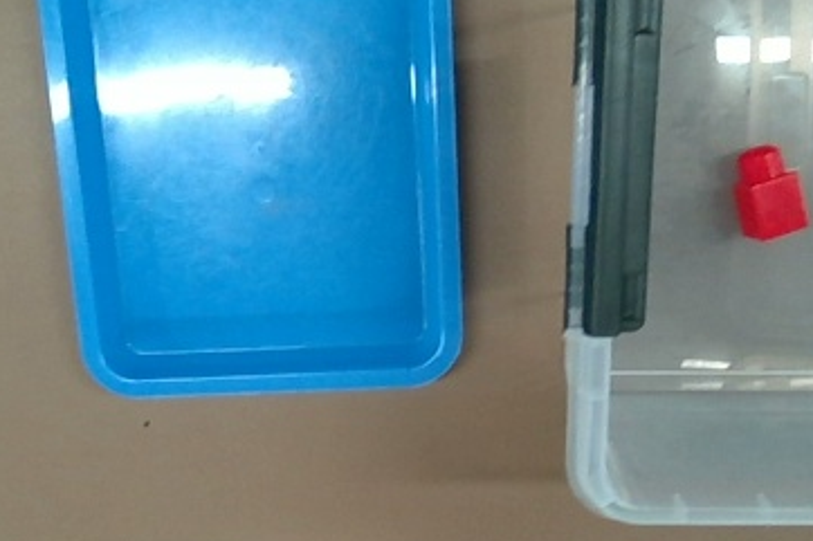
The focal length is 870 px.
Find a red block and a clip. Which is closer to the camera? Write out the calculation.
Red block: at (771, 194), depth ≈ 54.9 cm
Clip: at (614, 151), depth ≈ 41.8 cm
Depths: 41.8 < 54.9
Closer to the camera: clip
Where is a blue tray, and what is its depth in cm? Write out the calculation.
Location: (84, 185)
Edge pixels: (56, 146), (457, 122)
Size in pixels = sqrt((457 - 56)^2 + (146 - 122)^2) = 402 px
Actual size ≈ 26.7 cm
Distance = focal length * actual size / size in pixels = 870 * 26.7 / 402 = 57.8 cm
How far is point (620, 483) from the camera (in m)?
0.469
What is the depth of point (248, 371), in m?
0.611
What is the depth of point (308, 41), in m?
0.580
